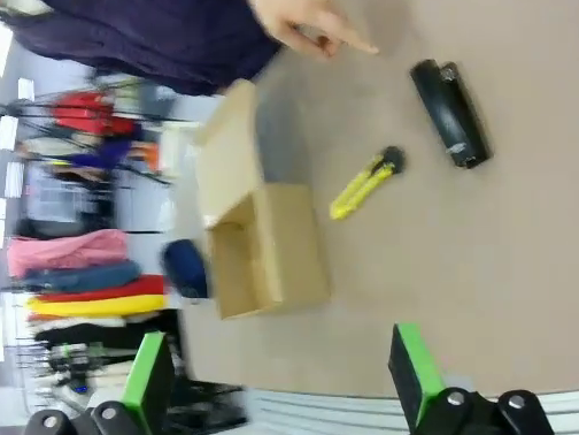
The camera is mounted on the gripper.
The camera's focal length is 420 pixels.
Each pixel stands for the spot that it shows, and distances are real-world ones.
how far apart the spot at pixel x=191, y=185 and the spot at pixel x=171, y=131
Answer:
190.1 centimeters
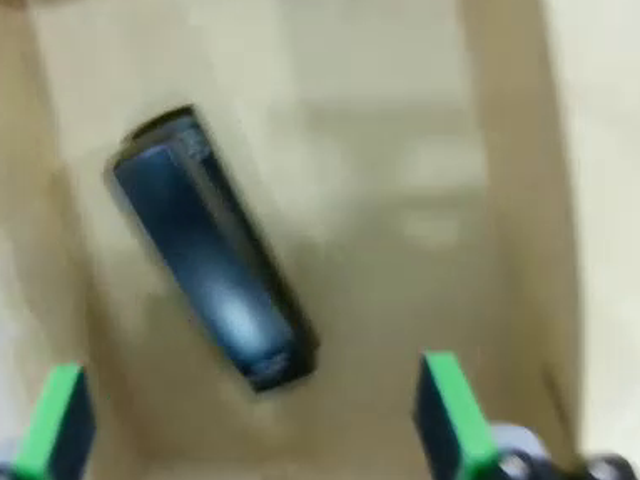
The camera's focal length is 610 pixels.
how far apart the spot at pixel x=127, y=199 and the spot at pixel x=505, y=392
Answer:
19.3 centimeters
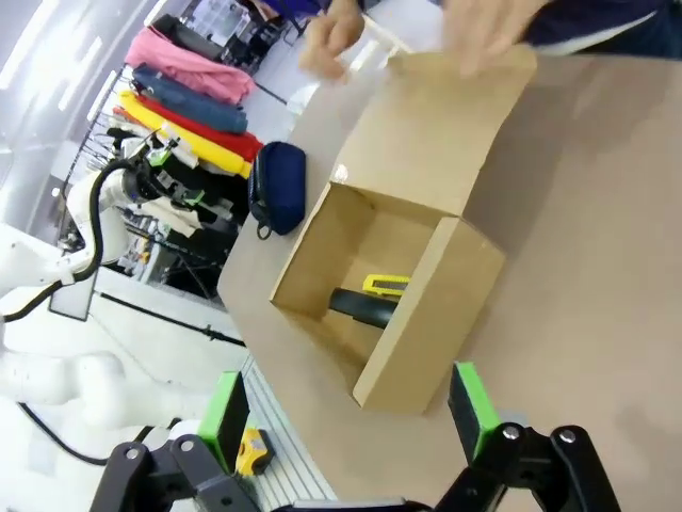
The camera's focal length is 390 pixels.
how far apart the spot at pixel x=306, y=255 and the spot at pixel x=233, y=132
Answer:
150.3 centimeters
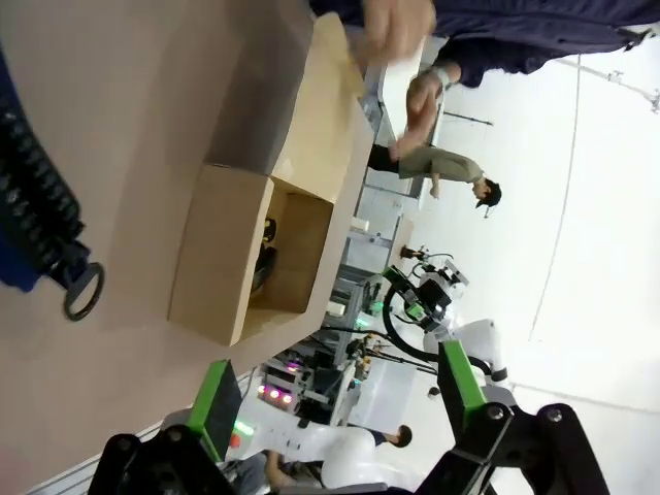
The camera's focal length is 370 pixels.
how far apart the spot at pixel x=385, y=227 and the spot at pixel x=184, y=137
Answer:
362.7 centimeters
